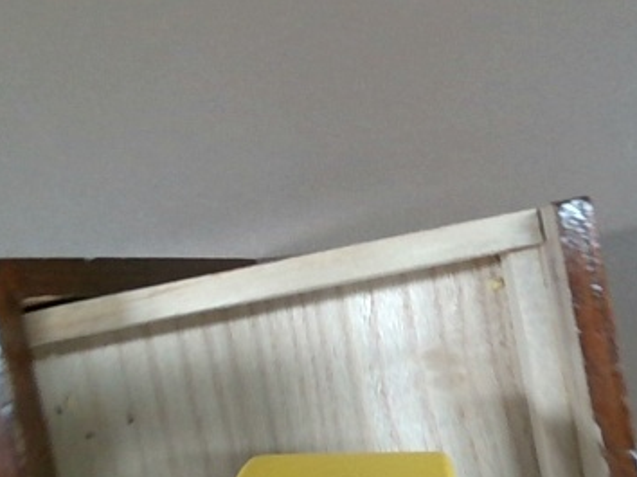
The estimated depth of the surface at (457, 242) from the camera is nineteen centimetres.
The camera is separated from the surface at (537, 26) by thirty-five centimetres.
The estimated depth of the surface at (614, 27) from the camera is thirty-four centimetres.
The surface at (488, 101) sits thirty-five centimetres from the camera.
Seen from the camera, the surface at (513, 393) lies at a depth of twenty-three centimetres.
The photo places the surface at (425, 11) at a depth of thirty-six centimetres.
